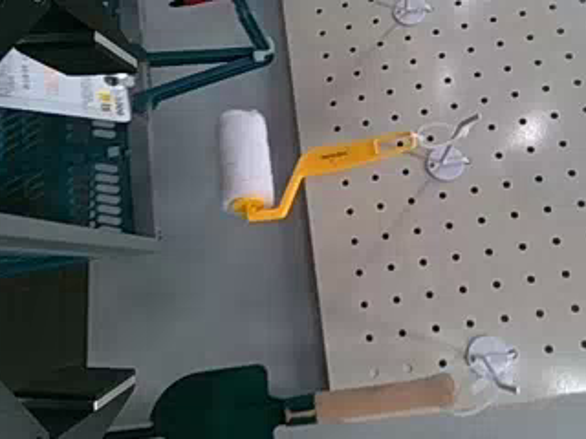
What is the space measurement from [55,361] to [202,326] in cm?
15.3

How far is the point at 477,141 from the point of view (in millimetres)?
358

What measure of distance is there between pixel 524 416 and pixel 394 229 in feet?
0.641

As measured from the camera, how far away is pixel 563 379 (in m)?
0.297

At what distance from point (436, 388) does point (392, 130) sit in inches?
9.44

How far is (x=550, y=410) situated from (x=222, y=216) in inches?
14.10

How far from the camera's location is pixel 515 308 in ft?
1.040

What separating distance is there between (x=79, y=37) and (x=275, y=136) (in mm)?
332

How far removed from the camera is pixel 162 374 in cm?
41.1

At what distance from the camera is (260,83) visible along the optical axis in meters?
0.464

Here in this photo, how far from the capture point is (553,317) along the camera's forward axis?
1.012 ft

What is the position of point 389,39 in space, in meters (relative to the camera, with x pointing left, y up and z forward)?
(-0.101, 0.189, 0.405)

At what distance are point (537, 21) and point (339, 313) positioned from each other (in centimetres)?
34.8

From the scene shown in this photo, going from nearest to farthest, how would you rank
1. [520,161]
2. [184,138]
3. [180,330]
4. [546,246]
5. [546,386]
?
[546,386], [546,246], [520,161], [180,330], [184,138]

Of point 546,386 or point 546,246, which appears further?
point 546,246

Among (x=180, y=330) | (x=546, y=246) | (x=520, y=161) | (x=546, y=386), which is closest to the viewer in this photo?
(x=546, y=386)

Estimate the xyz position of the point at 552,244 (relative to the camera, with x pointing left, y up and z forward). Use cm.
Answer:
(-22.4, -2.1, 32.2)

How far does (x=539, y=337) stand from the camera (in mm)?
308

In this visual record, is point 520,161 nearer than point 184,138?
Yes

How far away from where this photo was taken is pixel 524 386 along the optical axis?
302 mm

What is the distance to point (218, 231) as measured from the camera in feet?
1.415

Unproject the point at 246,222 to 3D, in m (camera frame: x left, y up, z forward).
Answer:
(0.048, -0.003, 0.425)

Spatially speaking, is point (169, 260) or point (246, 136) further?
point (169, 260)
